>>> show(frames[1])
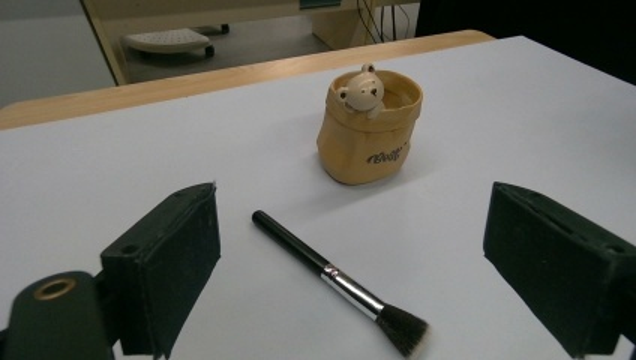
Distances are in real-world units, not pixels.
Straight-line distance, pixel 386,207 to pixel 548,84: 14.4 inches.
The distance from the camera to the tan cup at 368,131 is 10.0 inches.
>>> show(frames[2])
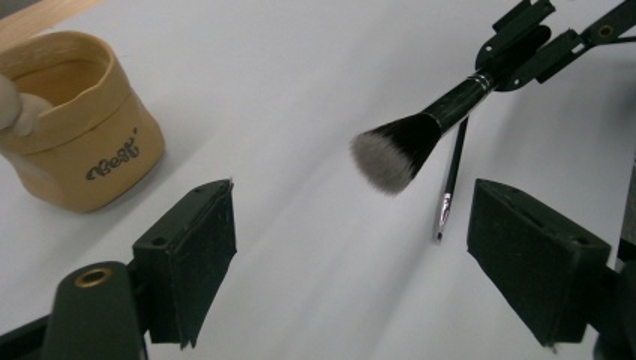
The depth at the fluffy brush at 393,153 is 4.3 inches.
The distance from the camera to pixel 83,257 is 7.7 inches.
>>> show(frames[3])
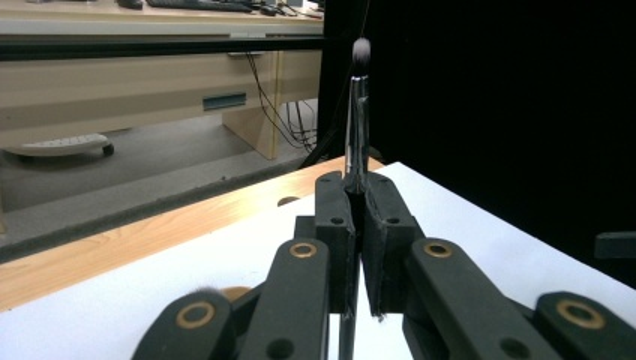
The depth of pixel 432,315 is 2.4 inches.
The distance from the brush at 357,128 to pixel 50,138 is 57.1 inches.
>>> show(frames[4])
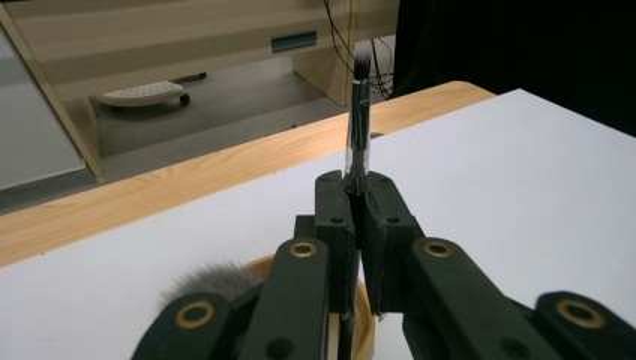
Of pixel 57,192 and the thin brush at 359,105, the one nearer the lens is the thin brush at 359,105.
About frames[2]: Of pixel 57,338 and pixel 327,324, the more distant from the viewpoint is pixel 327,324.
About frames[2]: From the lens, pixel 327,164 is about 9.3 inches away.
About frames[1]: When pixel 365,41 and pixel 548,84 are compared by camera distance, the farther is pixel 365,41.
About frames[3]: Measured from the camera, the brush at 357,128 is 3.6 inches away.
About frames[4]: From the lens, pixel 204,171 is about 14.4 inches away.
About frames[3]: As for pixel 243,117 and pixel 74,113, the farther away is pixel 243,117.
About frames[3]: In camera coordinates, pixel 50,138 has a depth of 45.6 inches.
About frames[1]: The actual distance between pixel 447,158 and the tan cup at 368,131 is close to 4.8 inches.
